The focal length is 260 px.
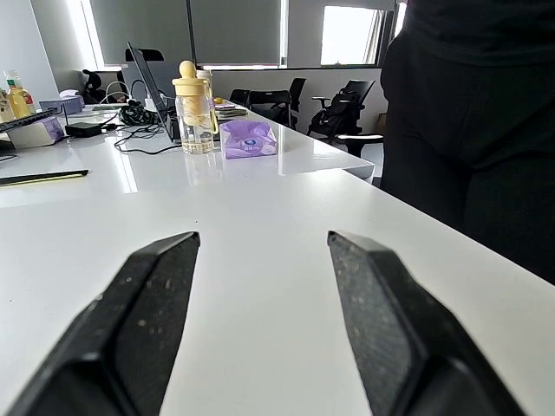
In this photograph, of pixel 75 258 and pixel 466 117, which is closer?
pixel 75 258

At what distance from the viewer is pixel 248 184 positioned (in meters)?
0.452

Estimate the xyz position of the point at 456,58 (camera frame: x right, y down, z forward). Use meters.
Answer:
(0.255, -0.224, 0.357)

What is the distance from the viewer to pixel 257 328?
7.64 inches

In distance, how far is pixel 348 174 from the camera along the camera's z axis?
1.582 feet

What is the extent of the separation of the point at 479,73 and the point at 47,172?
2.413 feet

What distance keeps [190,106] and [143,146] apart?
0.203 m

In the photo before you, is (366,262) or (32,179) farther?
(32,179)

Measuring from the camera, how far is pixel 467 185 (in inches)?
16.67

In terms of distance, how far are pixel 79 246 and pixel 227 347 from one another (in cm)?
21.7

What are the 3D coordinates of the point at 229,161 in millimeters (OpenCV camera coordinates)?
(-86, -132, 568)

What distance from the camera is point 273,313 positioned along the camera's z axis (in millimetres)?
205

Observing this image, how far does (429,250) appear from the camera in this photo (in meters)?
0.275

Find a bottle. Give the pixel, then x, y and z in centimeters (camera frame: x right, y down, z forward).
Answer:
(192, 107), at (-16.9, -25.3, 58.0)

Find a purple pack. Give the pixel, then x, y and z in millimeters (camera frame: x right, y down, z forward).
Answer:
(248, 139), at (-46, -186, 585)

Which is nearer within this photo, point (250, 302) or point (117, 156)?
point (250, 302)

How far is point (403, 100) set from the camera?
1.453 ft

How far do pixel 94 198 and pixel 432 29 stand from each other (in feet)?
1.812

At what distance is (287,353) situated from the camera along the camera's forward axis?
0.578 ft
